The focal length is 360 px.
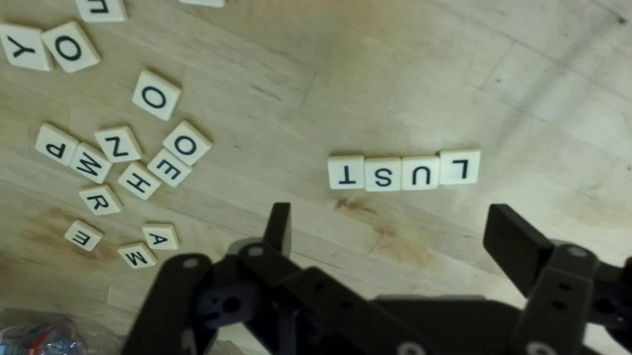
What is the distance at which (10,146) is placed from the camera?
20.2 centimetres

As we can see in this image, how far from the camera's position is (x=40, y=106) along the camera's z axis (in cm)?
18.6

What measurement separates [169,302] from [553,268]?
0.10m

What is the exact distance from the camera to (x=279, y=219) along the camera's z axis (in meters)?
0.14

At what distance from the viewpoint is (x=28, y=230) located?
0.789ft

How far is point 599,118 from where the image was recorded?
16.4 cm

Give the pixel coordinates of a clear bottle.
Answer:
(52, 338)

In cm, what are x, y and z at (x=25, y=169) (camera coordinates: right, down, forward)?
(-17.0, -0.6, 21.1)

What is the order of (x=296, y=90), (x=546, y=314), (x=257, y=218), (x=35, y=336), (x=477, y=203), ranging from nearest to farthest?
(x=546, y=314) < (x=296, y=90) < (x=477, y=203) < (x=257, y=218) < (x=35, y=336)

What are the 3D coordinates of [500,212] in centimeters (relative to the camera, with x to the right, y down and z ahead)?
(7.4, 1.4, 14.8)

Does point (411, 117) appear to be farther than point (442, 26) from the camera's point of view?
Yes

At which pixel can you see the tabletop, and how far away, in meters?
(345, 88), 0.167 meters

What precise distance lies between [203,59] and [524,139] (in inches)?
6.11

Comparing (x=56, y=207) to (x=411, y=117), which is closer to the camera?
(x=411, y=117)

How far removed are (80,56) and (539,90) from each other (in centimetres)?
20.6

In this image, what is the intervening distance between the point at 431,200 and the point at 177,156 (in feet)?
0.45

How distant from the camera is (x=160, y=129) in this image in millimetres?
188

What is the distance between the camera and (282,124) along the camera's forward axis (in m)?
0.18

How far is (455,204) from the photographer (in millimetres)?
198
